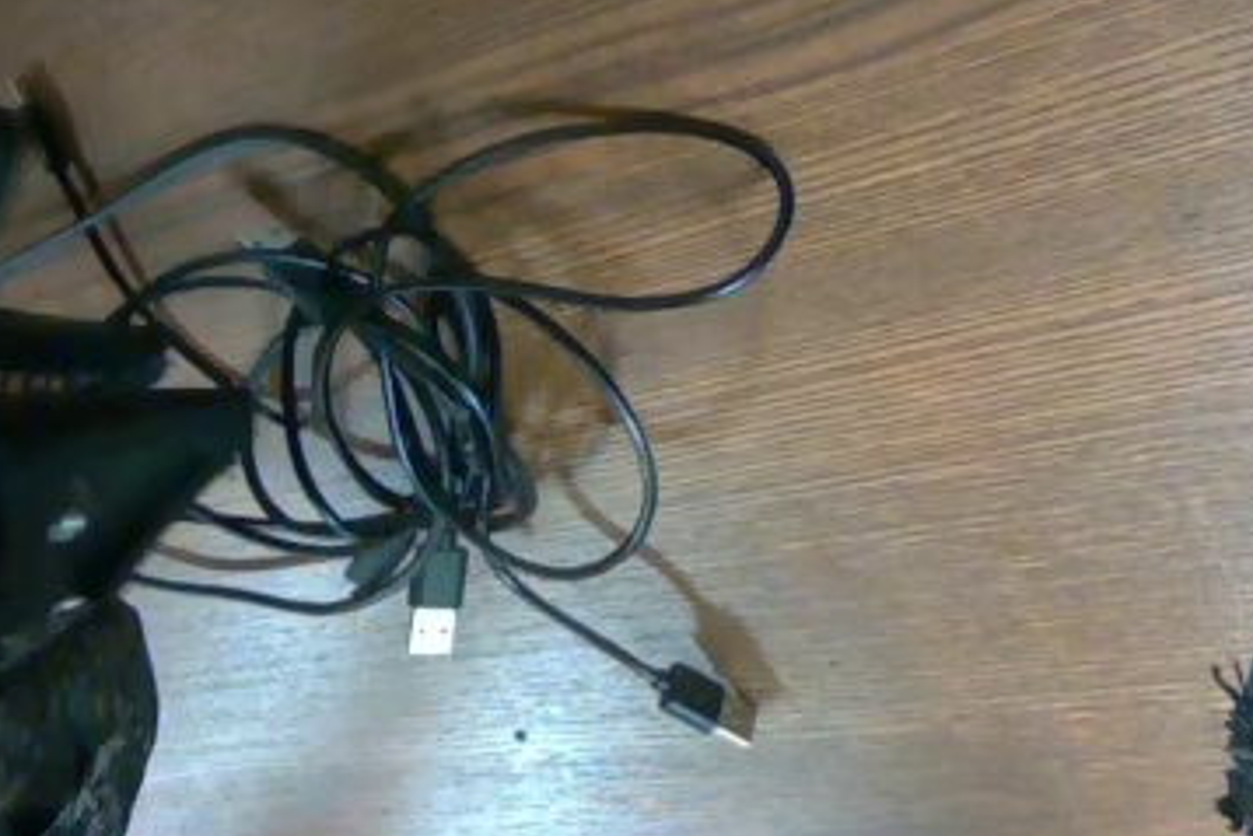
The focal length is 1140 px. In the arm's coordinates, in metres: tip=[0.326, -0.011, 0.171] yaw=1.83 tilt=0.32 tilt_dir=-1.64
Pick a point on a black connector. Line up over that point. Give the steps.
Black connector: pixel (712, 708)
Going straight down, the gripper lands at: (954, 165)
Gap right in the picture ≈ -0.056 m
Gap up in the picture ≈ -0.164 m
Picture right, in the arm's axes = (cos(yaw), sin(yaw)) = (cos(1.83), sin(1.83)) = (-0.256, 0.967)
Picture up, in the arm's axes = (-sin(yaw), cos(yaw)) = (-0.967, -0.256)
Move = gap right × picture right + gap up × picture up = -0.056 × (-0.256, 0.967) + (-0.164) × (-0.967, -0.256) = (0.173, -0.012) m
Target = tip + move = (0.326, -0.011) + (0.173, -0.012) = (0.499, -0.023) m
Length of the move = √(0.173² + (-0.012)²) = 0.173 m
Lined up already (within 0.02 m)? 0.173 ≥ 0.02, so no
